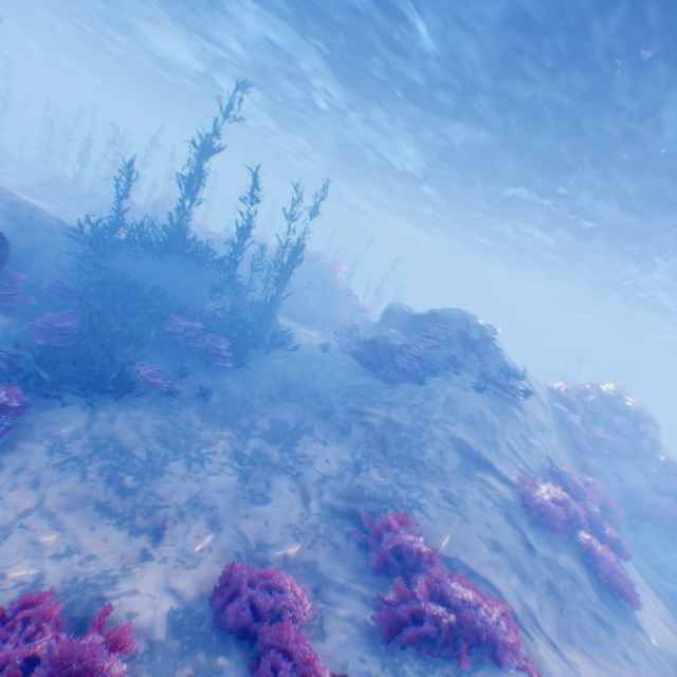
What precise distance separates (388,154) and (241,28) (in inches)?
451

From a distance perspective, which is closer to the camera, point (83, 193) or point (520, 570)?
point (520, 570)

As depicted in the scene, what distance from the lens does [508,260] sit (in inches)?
1565

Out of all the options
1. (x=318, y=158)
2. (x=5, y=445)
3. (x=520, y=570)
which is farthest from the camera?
(x=318, y=158)

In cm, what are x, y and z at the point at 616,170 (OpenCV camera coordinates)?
(1180, -713, 1439)

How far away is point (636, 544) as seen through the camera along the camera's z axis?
41.6 ft

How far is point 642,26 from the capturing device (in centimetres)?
839

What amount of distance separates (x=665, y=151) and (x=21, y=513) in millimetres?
20770

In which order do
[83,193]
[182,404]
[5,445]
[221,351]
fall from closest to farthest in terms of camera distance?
[5,445]
[182,404]
[221,351]
[83,193]

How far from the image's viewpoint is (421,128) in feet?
60.1

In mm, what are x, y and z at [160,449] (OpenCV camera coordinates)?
(-4270, 2648, 8109)

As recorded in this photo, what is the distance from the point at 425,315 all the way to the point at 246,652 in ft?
43.1

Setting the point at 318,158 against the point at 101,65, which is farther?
the point at 101,65

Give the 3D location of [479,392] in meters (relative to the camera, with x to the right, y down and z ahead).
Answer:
(5.27, 2.03, 12.63)

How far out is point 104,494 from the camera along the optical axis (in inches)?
270

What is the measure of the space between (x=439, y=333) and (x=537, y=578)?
8545 millimetres

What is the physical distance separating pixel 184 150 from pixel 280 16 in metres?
76.5

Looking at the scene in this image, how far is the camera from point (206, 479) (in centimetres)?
789

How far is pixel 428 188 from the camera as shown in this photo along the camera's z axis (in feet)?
90.0

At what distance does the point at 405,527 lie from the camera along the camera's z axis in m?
7.38

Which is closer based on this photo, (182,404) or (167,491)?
(167,491)

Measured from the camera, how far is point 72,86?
58.3 meters

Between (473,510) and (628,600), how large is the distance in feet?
12.6
